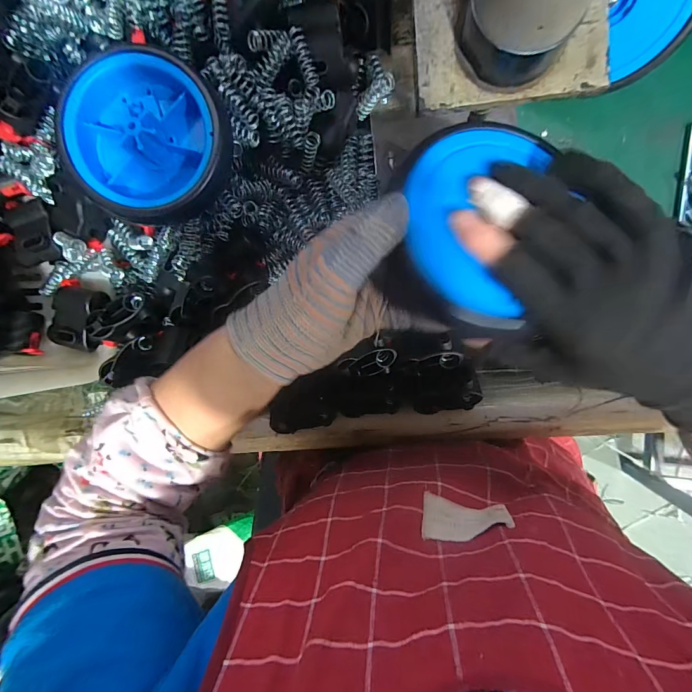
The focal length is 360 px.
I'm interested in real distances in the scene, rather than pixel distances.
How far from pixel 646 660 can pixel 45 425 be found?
0.546 m

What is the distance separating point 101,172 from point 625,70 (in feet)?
1.512

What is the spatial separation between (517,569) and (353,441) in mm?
195

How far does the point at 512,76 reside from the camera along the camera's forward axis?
163 millimetres

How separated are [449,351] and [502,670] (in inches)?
8.91

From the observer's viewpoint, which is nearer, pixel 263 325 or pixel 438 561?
pixel 263 325

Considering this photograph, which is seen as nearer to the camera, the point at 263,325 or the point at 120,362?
the point at 263,325

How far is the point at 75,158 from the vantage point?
284 mm

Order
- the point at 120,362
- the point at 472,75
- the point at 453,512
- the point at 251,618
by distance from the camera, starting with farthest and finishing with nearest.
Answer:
1. the point at 120,362
2. the point at 453,512
3. the point at 251,618
4. the point at 472,75

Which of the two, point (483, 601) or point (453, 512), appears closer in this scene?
point (483, 601)

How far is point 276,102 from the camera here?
1.048ft

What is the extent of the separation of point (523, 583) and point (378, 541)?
8.4 cm

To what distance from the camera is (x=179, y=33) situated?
32.1 centimetres

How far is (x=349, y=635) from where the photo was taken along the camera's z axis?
0.184 m

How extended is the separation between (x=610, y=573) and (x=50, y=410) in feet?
1.787

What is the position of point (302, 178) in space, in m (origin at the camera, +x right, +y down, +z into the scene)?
(-0.045, -0.174, 0.372)

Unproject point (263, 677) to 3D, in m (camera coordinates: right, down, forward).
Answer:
(-0.041, 0.165, 0.179)

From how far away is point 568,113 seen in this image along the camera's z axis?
359 millimetres

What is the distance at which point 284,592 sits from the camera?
224 millimetres

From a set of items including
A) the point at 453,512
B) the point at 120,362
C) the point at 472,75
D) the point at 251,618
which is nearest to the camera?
the point at 472,75

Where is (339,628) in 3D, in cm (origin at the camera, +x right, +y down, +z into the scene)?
(-0.3, 14.7, 18.7)

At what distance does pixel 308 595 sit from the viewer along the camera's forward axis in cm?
21.8

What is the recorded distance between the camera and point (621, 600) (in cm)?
19.6
